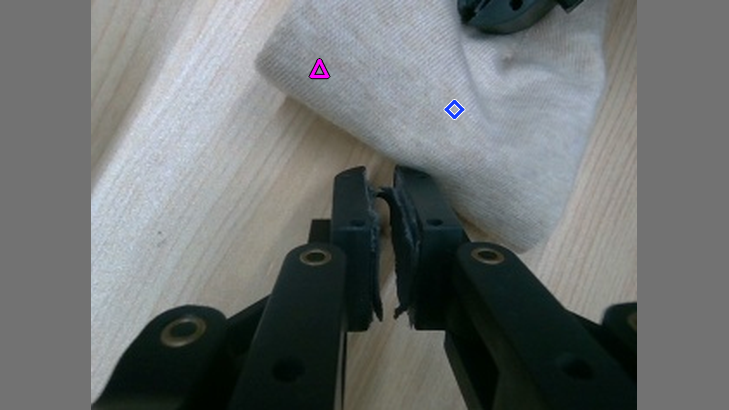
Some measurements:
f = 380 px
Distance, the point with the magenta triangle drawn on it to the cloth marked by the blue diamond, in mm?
32 mm
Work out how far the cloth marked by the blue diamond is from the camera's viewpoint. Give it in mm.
The camera is 86 mm from the cloth marked by the blue diamond.
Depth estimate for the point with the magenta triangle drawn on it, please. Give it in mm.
Depth: 83 mm.
